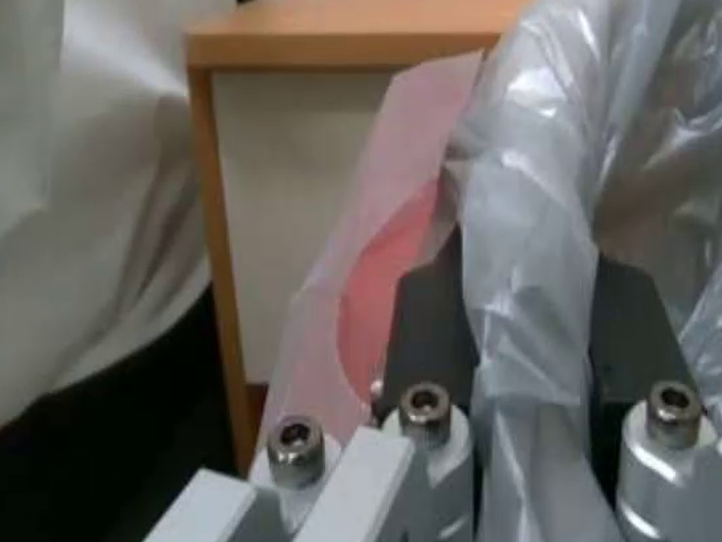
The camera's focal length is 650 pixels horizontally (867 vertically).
Could you estimate how far pixel (20, 429) is from the camera? Roughly is fine. Write numbers in words. Three hundred forty-one millimetres.
How far does pixel (20, 429) sit from pixel (378, 53)? Roughly is fine. Write numbers in words. Two hundred twenty-one millimetres.
What's the range from the camera to pixel (316, 193)? Roughly is fine. Write numbers in words. Three hundred sixty-two millimetres.
Between pixel (316, 193) and pixel (77, 180), what's the distance? Roughly is fine. Write numbers in words. One hundred twenty-seven millimetres.
